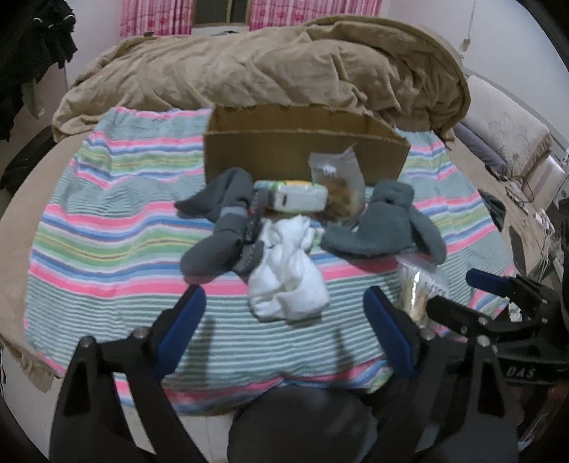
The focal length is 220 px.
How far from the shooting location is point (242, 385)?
124 mm

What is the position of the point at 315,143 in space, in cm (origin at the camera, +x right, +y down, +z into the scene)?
(3.3, -8.9, 21.0)

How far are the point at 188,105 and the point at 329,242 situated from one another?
1.349ft

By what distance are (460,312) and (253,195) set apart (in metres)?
0.188

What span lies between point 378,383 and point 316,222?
178 millimetres

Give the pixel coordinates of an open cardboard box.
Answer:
(306,153)

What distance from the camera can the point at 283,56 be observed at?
35.6 cm

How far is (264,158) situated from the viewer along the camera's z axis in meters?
0.216

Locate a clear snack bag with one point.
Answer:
[338, 185]

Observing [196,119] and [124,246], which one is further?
[196,119]

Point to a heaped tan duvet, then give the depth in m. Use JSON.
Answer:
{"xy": [267, 68], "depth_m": 0.364}

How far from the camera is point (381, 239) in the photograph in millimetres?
171

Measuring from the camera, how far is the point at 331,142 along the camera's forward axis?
21.1 cm

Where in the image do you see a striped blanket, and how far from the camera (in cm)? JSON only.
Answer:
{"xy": [107, 242], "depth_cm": 18.2}

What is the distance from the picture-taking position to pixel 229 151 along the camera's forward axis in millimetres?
203

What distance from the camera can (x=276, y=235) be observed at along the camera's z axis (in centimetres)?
16.1

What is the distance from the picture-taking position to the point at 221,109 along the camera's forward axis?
27.1 cm

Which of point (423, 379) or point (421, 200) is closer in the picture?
point (423, 379)

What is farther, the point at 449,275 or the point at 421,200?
the point at 421,200

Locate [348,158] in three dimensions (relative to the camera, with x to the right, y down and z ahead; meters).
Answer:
(0.065, -0.072, 0.203)

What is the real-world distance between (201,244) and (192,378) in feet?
0.323
